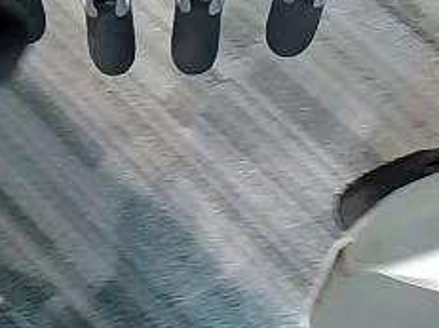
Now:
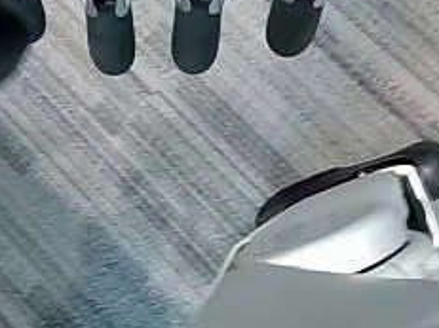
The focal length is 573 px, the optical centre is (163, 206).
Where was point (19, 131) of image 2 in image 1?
[90, 126]
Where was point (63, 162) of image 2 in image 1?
[134, 155]
